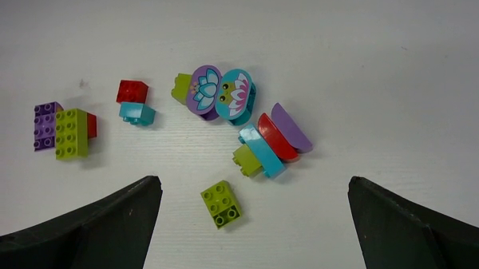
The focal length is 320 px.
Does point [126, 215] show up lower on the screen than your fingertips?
Yes
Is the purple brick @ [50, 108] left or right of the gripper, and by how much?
Left: 26.3 cm
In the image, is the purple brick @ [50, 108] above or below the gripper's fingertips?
Above
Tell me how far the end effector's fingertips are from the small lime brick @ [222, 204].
21.7 cm
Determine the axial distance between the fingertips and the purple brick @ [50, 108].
21.1 cm
